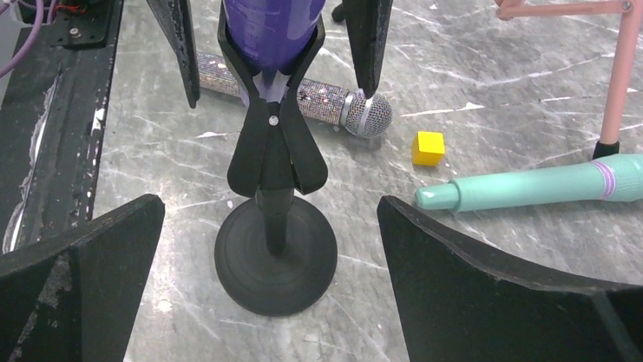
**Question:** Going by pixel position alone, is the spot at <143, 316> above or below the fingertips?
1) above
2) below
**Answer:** 2

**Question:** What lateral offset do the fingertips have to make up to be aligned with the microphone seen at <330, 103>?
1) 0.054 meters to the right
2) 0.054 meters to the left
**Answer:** 1

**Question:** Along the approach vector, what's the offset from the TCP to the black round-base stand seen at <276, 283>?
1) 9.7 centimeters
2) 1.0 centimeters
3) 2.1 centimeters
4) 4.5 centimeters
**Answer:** 4

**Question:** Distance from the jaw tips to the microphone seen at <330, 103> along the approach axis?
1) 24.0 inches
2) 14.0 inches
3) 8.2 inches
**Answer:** 3

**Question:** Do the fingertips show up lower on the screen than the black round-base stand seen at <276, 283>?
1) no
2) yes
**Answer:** 1

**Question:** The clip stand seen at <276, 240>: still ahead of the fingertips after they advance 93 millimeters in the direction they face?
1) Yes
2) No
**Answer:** 2

